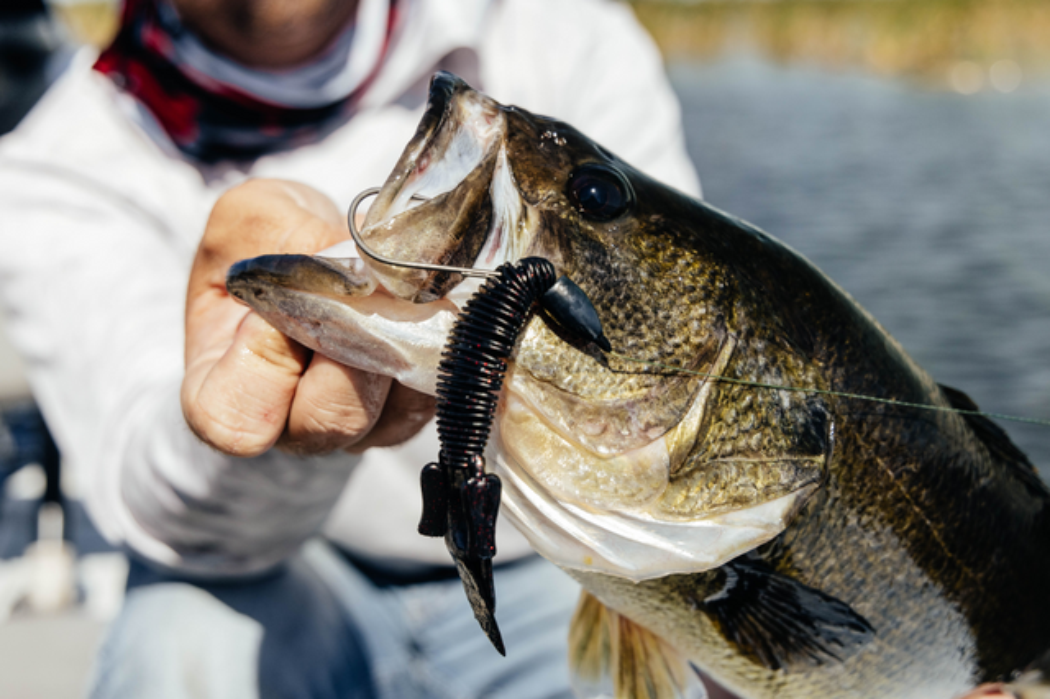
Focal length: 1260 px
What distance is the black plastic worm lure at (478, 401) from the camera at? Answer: About 0.335 m.
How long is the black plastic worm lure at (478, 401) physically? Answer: About 0.100 m.
